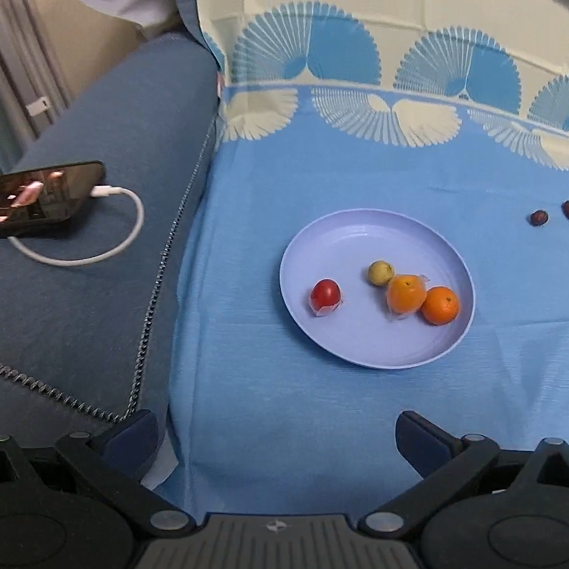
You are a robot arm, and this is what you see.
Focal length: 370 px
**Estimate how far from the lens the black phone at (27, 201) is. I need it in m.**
about 0.228 m

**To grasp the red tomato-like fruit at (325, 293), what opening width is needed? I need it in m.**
about 0.032 m

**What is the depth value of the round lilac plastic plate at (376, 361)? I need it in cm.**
about 32.4 cm

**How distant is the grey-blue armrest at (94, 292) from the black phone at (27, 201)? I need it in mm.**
about 100 mm

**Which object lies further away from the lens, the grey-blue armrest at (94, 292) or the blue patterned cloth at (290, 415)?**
the blue patterned cloth

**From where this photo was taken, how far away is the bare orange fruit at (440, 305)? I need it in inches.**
about 12.7 in

